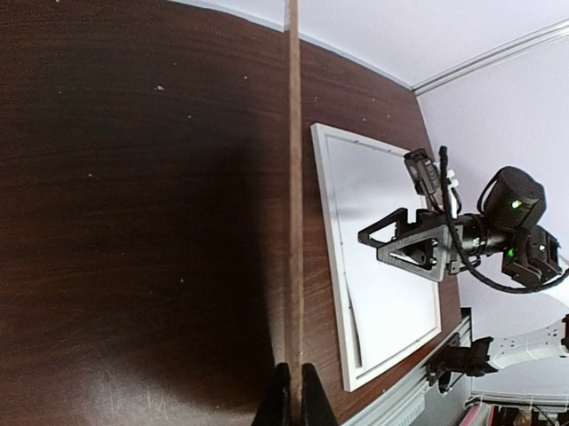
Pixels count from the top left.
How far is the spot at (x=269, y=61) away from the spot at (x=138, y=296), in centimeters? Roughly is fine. 41 centimeters
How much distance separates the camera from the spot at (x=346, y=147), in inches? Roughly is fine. 21 inches
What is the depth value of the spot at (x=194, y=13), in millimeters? 374 millimeters
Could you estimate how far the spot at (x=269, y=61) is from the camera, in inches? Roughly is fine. 18 inches
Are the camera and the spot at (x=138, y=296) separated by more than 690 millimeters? No
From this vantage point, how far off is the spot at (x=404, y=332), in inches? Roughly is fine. 21 inches
